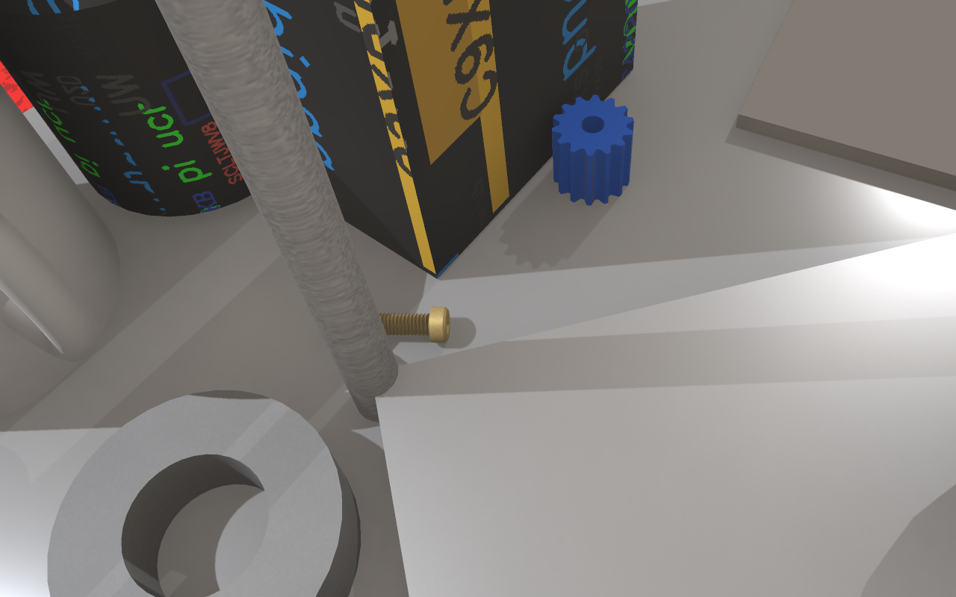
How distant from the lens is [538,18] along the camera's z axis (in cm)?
21.1

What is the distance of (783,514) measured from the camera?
18.1 cm

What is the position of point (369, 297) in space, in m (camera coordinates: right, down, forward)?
(-0.022, 0.000, 0.179)

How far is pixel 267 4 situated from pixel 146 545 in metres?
0.123

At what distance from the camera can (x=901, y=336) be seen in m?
0.201

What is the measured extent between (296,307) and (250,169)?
4.08 inches

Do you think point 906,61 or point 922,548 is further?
point 906,61

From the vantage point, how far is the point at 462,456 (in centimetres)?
19.5

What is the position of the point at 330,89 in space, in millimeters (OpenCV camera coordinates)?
(-33, -47, 196)

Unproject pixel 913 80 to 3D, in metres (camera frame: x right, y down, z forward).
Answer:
(0.125, -0.063, 0.252)

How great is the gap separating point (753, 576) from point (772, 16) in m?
0.183

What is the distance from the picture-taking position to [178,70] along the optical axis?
21.1 centimetres

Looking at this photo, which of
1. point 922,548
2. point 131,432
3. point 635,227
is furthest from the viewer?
point 635,227

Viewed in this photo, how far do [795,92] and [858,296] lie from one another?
7.6 cm

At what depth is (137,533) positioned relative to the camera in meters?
0.194

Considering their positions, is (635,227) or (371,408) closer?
(371,408)

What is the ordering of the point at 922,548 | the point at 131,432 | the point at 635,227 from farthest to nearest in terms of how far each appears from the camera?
the point at 635,227 → the point at 131,432 → the point at 922,548

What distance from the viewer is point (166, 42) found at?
204 millimetres

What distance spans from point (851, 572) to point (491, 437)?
78 millimetres

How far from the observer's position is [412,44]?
17.6 cm

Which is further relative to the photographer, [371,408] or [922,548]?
[371,408]

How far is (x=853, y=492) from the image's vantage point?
0.599ft

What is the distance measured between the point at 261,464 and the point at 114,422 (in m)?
0.055
